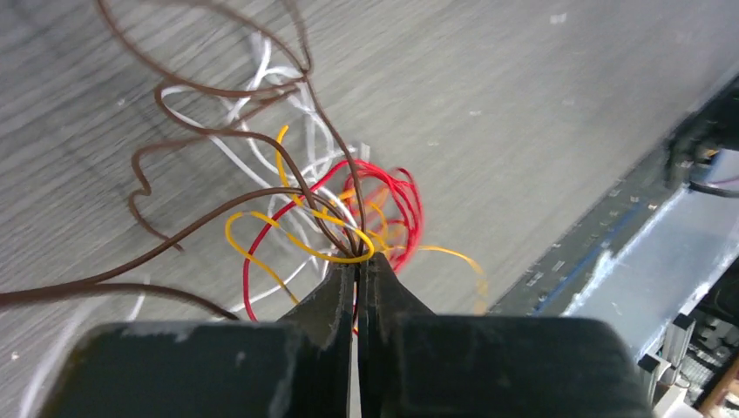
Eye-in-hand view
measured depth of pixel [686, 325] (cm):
70.4
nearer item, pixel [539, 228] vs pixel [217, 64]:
pixel [217, 64]
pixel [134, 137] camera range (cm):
13.4
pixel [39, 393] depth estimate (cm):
14.9
